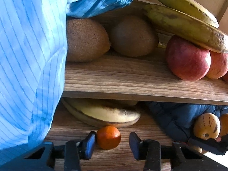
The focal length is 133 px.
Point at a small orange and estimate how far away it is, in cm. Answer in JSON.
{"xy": [108, 137], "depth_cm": 14.8}
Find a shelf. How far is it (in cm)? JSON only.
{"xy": [129, 82], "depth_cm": 14.1}
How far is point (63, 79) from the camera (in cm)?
11.5
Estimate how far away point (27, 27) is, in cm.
5.8
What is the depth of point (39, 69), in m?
0.075
